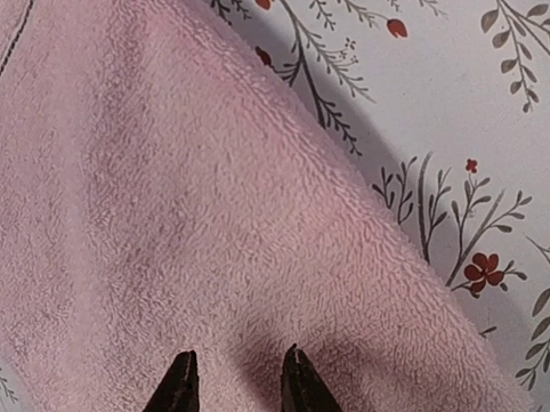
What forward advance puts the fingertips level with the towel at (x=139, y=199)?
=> ~32 millimeters
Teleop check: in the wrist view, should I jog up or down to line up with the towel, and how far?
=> up: 33 millimeters
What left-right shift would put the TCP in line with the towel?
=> left: 28 millimeters
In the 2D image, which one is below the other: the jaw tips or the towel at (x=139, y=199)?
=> the jaw tips
